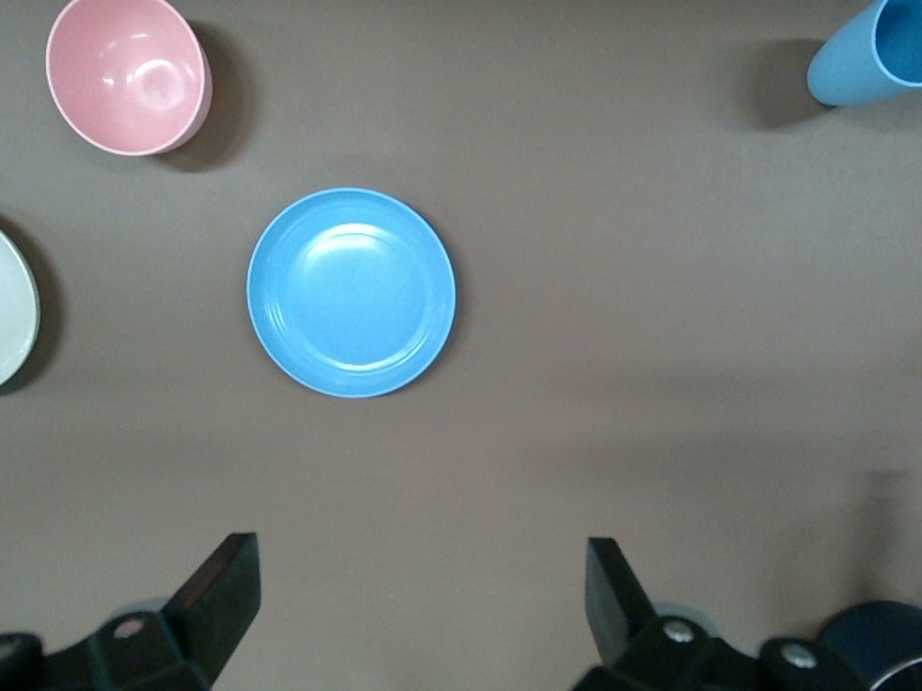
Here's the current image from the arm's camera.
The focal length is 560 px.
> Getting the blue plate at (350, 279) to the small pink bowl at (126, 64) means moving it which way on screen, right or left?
left
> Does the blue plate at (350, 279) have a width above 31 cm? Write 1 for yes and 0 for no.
0
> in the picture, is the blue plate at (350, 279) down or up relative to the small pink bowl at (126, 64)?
down
